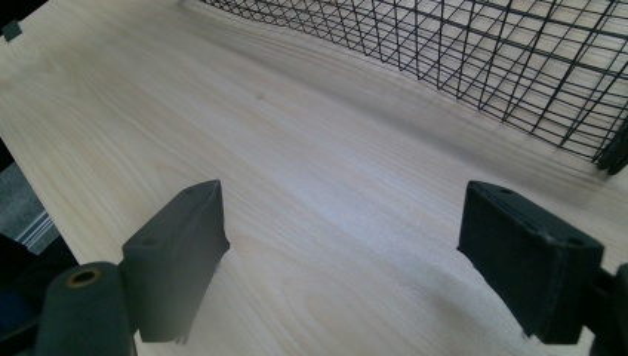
Answer this for the image: the point at (x=39, y=284) closer to the camera than the point at (x=375, y=297)?
=> No.
Distance of the point at (x=541, y=166) from the lens?
=> The point at (x=541, y=166) sits about 14.7 centimeters away.
How far is the point at (x=39, y=284) from the point at (x=375, y=297)?
=> approx 28.9 centimeters
For this image, determine the depth of the point at (x=268, y=282).
=> Approximately 15.5 centimeters.
the camera and the point at (x=28, y=306) more than 56 centimeters apart?
=> No.
how far between the point at (x=541, y=166) and the point at (x=559, y=88)
=> Close to 3.7 centimeters.
The point at (x=559, y=88) is how far from the camera?
=> About 14.6 centimeters from the camera.
